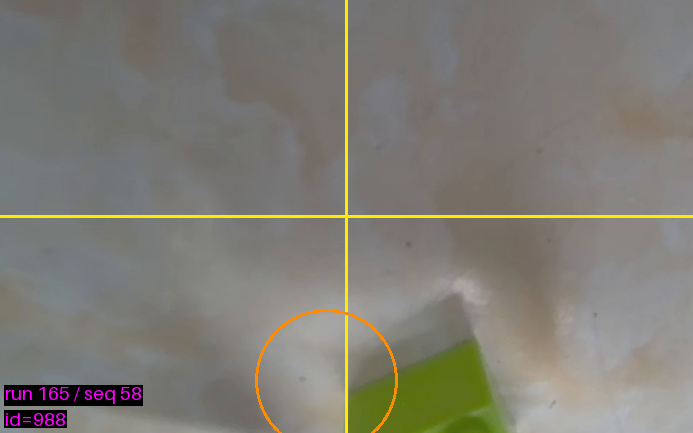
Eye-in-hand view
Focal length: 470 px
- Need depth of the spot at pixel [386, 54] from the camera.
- That's 2.9 in.
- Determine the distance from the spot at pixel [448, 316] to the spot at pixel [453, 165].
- Estimated: 1.2 in.
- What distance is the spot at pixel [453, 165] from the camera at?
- Its depth is about 3.1 in.
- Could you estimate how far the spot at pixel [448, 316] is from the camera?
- About 3.6 in.
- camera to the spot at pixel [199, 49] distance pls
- Its depth is about 3.0 in.
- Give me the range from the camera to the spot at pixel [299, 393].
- About 4.0 in from the camera.
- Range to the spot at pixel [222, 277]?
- It's 3.5 in away.
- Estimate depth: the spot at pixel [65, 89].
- The depth is 3.1 in.
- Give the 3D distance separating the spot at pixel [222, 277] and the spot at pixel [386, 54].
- Estimated: 1.8 in.
